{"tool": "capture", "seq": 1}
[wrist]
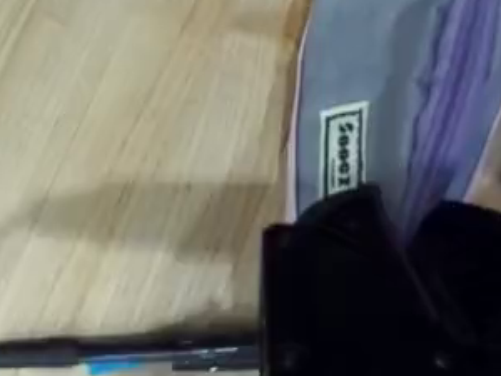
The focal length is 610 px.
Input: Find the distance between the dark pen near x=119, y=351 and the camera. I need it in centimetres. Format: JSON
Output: {"answer_cm": 26.1}
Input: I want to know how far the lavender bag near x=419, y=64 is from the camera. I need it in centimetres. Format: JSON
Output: {"answer_cm": 18.4}
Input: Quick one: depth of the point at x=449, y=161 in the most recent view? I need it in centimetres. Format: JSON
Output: {"answer_cm": 18.1}
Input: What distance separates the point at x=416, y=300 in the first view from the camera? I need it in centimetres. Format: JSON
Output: {"answer_cm": 14.0}
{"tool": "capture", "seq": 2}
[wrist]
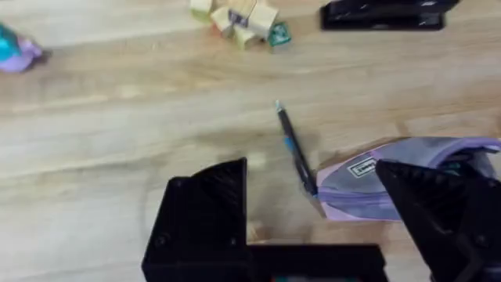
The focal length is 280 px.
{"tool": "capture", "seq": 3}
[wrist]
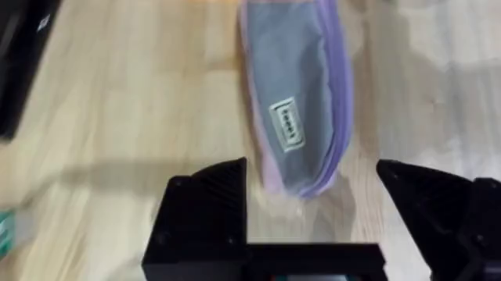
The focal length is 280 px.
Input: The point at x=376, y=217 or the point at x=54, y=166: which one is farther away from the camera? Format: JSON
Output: {"answer": "point at x=376, y=217"}
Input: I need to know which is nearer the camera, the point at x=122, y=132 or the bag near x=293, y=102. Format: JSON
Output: {"answer": "bag near x=293, y=102"}
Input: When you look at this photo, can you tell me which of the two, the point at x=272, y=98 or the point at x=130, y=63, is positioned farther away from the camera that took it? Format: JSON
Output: {"answer": "point at x=130, y=63"}
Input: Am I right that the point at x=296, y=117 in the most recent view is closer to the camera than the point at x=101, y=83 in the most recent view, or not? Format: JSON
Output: {"answer": true}
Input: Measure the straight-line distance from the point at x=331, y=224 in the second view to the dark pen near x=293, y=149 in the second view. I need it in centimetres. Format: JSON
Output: {"answer_cm": 11.7}
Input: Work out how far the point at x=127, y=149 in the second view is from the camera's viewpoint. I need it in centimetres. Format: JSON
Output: {"answer_cm": 40.4}
